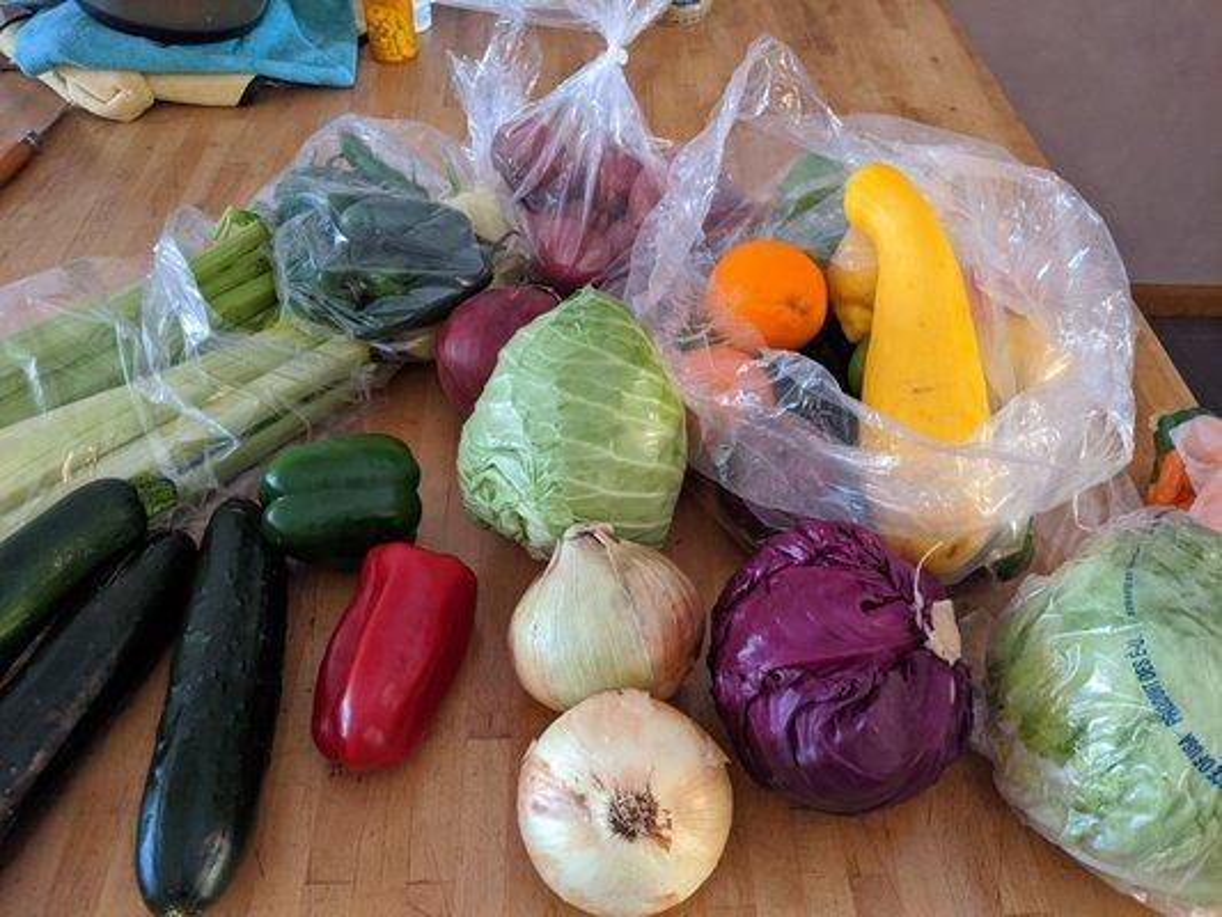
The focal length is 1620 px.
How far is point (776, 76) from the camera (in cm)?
103.7
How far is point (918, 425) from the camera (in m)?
0.829
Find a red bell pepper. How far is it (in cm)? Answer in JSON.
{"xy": [393, 656], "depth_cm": 80.0}
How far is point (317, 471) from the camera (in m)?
0.856
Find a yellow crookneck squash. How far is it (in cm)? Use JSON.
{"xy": [918, 342], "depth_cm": 84.3}
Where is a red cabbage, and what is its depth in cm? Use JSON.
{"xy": [835, 672], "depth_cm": 72.9}
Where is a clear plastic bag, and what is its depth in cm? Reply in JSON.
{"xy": [805, 402], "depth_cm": 84.4}
